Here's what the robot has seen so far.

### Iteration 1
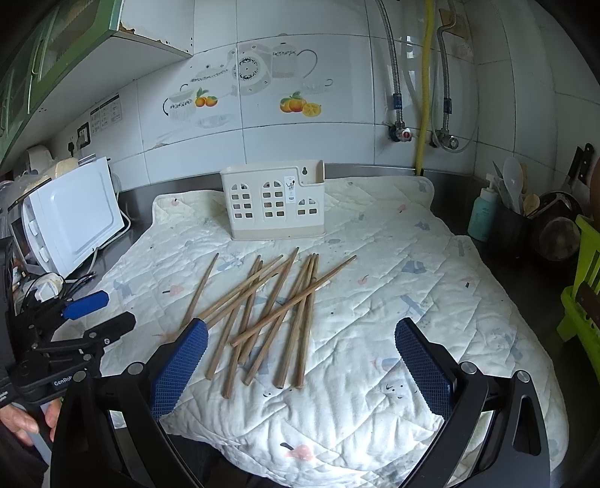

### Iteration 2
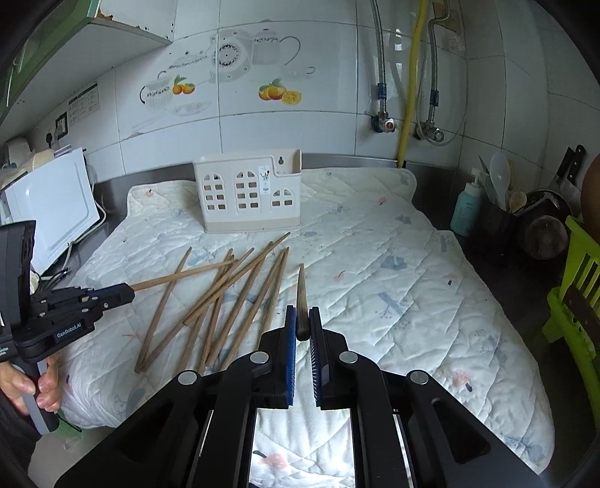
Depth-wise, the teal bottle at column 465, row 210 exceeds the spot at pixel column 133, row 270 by 0.087 m.
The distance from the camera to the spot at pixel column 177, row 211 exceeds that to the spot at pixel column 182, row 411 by 0.470 m.
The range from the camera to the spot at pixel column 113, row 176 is 0.515 m.
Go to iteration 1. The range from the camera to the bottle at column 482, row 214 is 0.399 m.
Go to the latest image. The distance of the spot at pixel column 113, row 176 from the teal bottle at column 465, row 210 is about 0.972 m.
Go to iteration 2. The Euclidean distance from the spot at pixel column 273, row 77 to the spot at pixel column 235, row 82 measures 0.091 m.
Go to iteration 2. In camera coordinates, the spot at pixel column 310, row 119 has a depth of 0.478 m.
